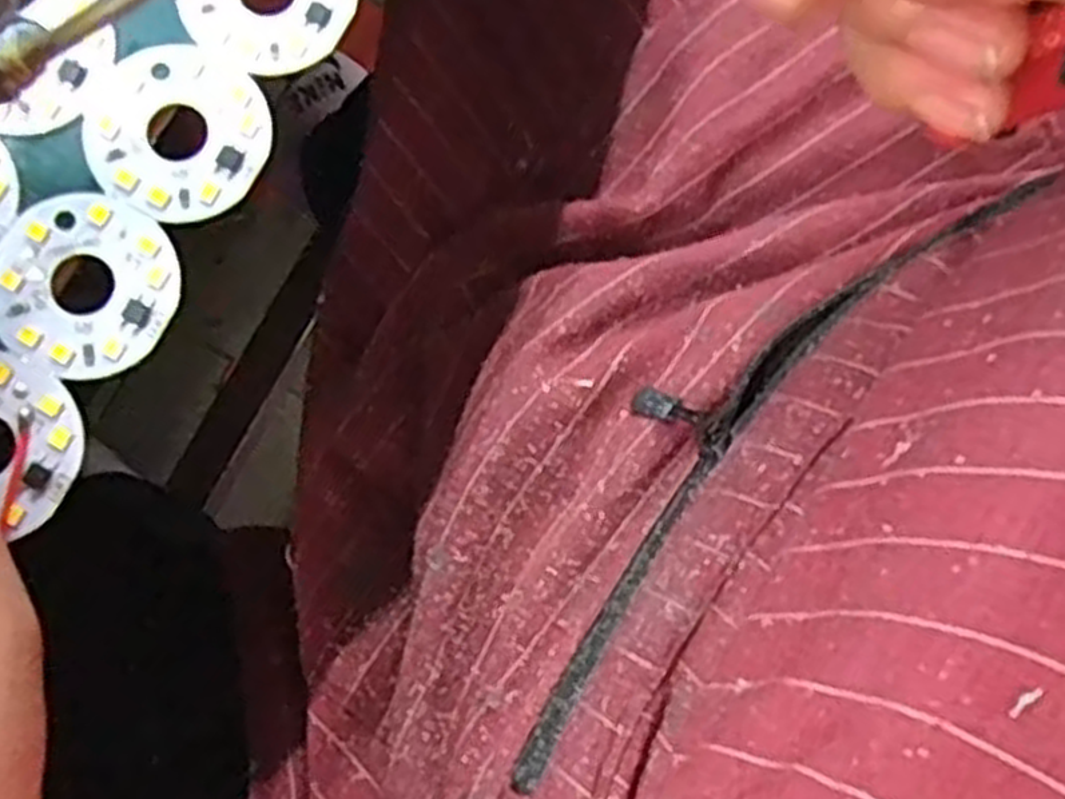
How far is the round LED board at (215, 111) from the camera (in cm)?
17.6
